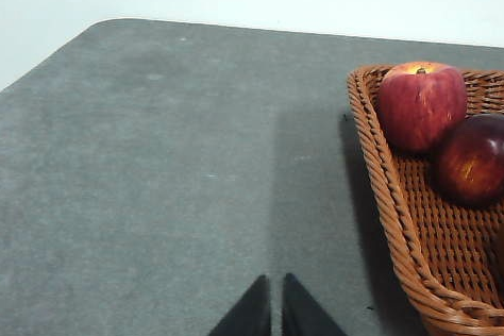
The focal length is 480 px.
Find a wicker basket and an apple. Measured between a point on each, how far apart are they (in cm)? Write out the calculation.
Wicker basket: pixel (440, 240), depth ≈ 31.1 cm
Apple: pixel (421, 95), depth ≈ 36.0 cm
Difference across the image ≈ 10.2 cm
Depth difference = 36.0 − 31.1 = 4.9 cm
Straight-line distance = √(difference across the image² + depth difference²) = √(10.2² + 4.9²) = 11.3 cm
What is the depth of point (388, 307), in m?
0.273
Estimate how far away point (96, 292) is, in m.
0.270
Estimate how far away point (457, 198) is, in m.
0.335
